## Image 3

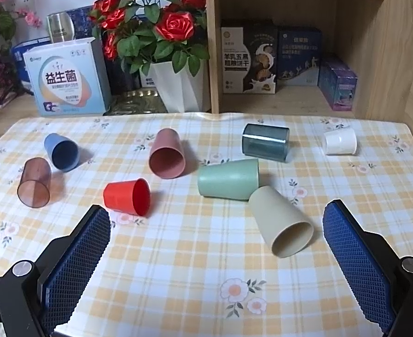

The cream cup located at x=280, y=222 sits 0.389 m from the camera.
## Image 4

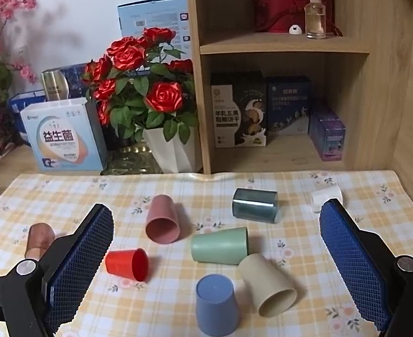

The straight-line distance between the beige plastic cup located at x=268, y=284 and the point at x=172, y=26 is 0.792 m.
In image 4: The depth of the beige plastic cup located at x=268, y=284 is 0.423 m.
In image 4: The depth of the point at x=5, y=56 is 1.003 m.
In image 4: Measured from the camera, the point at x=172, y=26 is 0.840 m away.
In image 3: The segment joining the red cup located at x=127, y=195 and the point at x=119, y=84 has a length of 0.617 m.
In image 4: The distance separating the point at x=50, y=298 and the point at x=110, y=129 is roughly 0.970 m.
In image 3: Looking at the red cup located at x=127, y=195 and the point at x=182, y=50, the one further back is the point at x=182, y=50.
